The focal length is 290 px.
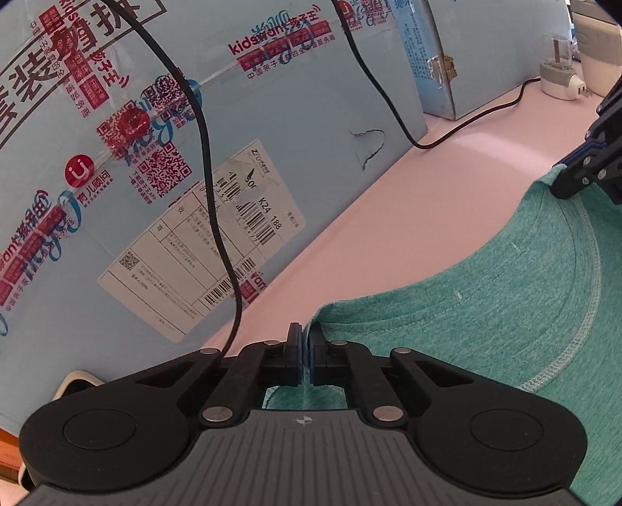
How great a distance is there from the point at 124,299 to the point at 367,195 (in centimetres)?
19.1

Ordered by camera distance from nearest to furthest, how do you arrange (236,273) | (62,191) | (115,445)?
1. (115,445)
2. (62,191)
3. (236,273)

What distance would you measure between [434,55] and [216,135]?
22.3 centimetres

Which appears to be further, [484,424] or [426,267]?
[426,267]

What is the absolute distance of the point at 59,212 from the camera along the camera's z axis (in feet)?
0.36

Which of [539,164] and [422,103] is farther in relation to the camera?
[422,103]

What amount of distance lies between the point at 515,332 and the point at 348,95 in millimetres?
185

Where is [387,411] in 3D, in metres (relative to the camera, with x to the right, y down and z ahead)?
(0.020, 0.036, 0.060)

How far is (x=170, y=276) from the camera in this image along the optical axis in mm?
165

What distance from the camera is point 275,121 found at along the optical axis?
16.4 cm

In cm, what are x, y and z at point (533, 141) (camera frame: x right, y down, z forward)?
(21.9, -11.1, 19.2)

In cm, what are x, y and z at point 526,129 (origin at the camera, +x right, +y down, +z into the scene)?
(22.5, -13.0, 20.4)

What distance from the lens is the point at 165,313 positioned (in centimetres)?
17.1

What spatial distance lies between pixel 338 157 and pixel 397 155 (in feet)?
0.23

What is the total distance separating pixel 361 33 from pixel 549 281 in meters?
0.21

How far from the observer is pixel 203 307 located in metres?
0.19

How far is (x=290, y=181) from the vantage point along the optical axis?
0.19 metres

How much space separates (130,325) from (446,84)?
33.9 centimetres

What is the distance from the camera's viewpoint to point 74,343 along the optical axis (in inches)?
5.34

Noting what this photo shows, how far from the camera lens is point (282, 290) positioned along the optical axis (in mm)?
201

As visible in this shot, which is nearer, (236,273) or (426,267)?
(426,267)

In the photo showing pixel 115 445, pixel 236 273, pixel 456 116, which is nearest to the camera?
pixel 115 445

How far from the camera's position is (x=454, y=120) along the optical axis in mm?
252
